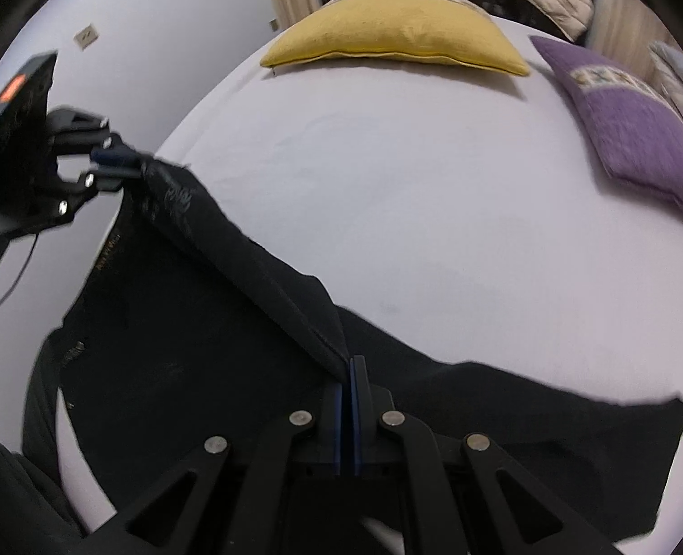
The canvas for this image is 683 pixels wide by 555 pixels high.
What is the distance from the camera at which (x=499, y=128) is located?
25.9cm

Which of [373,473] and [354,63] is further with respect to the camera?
[354,63]

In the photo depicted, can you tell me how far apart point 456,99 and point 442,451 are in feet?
1.254

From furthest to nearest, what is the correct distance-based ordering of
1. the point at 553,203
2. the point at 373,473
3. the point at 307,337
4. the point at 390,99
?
the point at 390,99 → the point at 553,203 → the point at 307,337 → the point at 373,473

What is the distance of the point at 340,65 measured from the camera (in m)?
0.359

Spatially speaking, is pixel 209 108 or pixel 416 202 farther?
pixel 209 108

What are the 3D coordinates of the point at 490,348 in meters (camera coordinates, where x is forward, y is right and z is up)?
(0.176, 0.107, -0.050)

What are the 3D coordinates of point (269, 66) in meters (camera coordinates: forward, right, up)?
(0.352, -0.118, 0.353)

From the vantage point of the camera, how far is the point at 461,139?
0.257 m

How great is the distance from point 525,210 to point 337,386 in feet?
0.763

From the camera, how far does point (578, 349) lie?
0.525 feet

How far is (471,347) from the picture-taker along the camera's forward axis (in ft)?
0.586

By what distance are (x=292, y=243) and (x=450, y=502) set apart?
0.216 metres

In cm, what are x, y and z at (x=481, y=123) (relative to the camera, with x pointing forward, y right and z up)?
(26.6, 16.6, 18.8)

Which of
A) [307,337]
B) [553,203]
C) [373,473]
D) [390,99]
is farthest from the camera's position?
[390,99]

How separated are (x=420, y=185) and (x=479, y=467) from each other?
23.0 centimetres

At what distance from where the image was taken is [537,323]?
0.176 metres

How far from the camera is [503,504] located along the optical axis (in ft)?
0.127

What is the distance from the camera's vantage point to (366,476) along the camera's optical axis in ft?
0.205

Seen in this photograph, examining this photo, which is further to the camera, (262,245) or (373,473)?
(262,245)

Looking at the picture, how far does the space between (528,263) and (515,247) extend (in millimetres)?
18

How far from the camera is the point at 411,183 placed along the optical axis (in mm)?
240

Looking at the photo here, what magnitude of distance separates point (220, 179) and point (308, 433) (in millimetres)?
293
